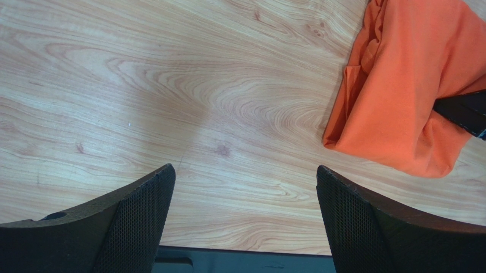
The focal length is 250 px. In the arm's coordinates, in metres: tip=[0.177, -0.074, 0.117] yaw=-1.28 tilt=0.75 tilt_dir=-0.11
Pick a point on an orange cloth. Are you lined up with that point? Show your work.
Orange cloth: at (417, 63)
Where the gripper would land if lowered straight down: (208, 136)
Gap right in the picture ≈ 0.249 m
Gap up in the picture ≈ 0.081 m
Picture right, in the arm's axes = (cos(yaw), sin(yaw)) = (cos(-1.28), sin(-1.28)) = (0.287, -0.958)
Picture up, in the arm's axes = (-sin(yaw), cos(yaw)) = (0.958, 0.287)
Move = gap right * picture right + gap up * picture up = 0.249 * (0.287, -0.958) + 0.081 * (0.958, 0.287) = (0.149, -0.215) m
New position = tip + move = (0.177, -0.074) + (0.149, -0.215) = (0.326, -0.289) m
Length of the move = sqrt(0.149^2 + (-0.215)^2) = 0.262 m
Lined up (within 0.02 m)? 0.262 >= 0.02, so no
